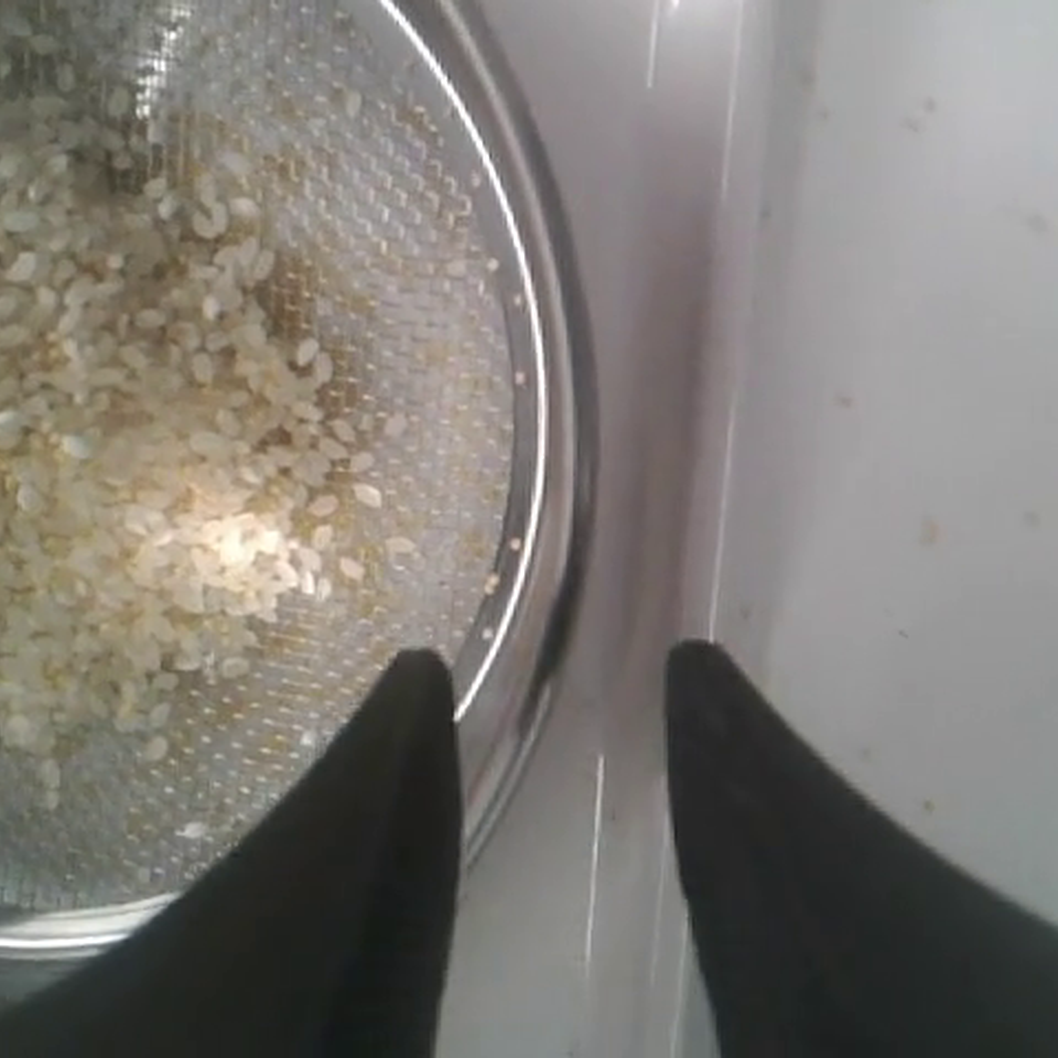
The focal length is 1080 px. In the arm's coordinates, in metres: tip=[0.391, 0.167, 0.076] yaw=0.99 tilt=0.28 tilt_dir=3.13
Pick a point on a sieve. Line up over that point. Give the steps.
Sieve: pixel (408, 203)
Where the gripper would land: (583, 631)
Error right in the picture ≈ -0.029 m
Error up in the picture ≈ 0.070 m
Picture right, in the arm's axes = (cos(yaw), sin(yaw)) = (cos(0.99), sin(0.99)) = (0.549, 0.836)
Picture up, in the arm's axes = (-sin(yaw), cos(yaw)) = (-0.836, 0.549)
Move = error right * picture right + error up * picture up = -0.029 * (0.549, 0.836) + 0.070 * (-0.836, 0.549) = (-0.074, 0.014) m
Target = tip + move = (0.391, 0.167) + (-0.074, 0.014) = (0.317, 0.181) m
Length of the move = sqrt((-0.074)^2 + 0.014^2) = 0.075 m
Lined up to begin with (within 0.02 m)? 0.075 >= 0.02, so no
